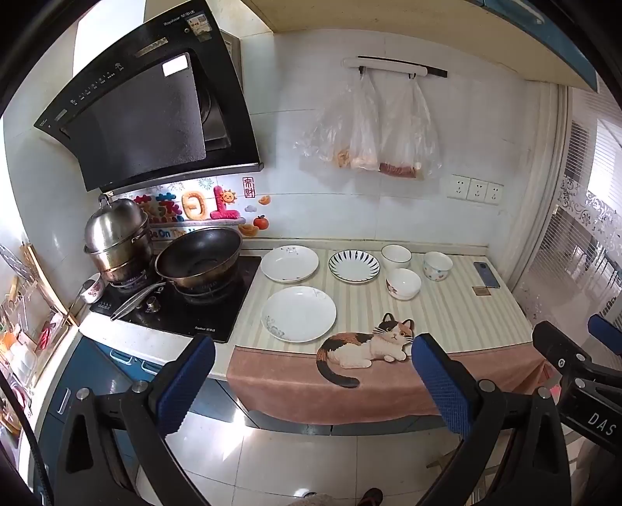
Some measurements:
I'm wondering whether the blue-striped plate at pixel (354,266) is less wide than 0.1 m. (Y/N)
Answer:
N
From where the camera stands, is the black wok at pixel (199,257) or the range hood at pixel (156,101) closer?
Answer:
The range hood is closest.
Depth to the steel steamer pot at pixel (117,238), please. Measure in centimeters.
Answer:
Around 58.4 cm.
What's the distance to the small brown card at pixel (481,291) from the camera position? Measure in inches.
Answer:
Somewhere near 26.5 in.
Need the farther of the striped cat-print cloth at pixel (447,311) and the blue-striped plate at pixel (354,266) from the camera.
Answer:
The farther one is the blue-striped plate.
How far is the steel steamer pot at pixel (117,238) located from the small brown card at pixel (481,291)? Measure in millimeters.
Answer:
1248 mm
